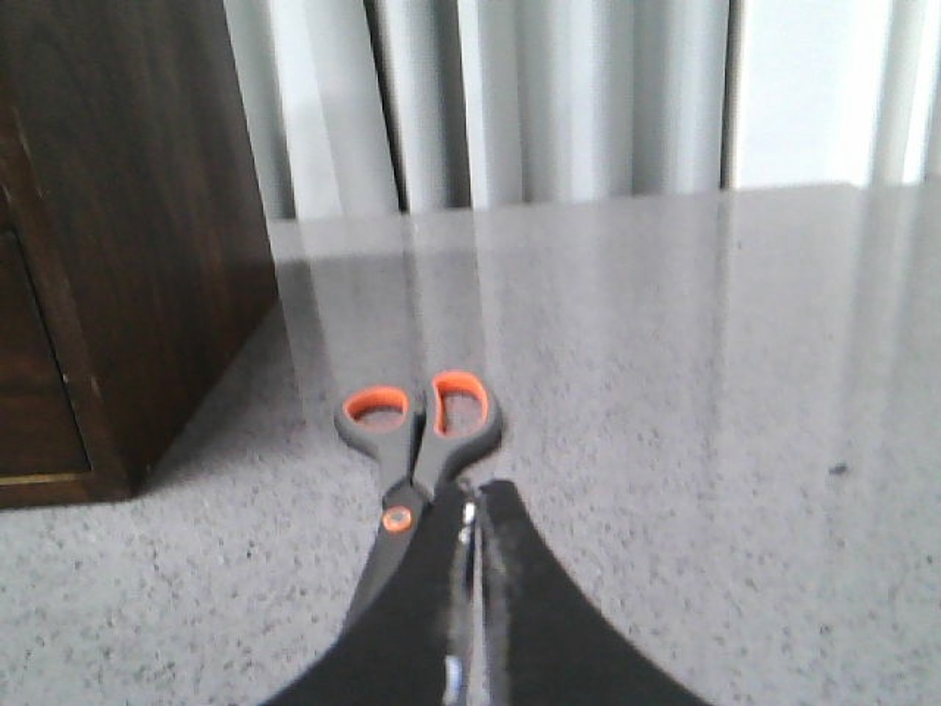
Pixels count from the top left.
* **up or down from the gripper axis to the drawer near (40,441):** down
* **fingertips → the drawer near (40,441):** 25 cm
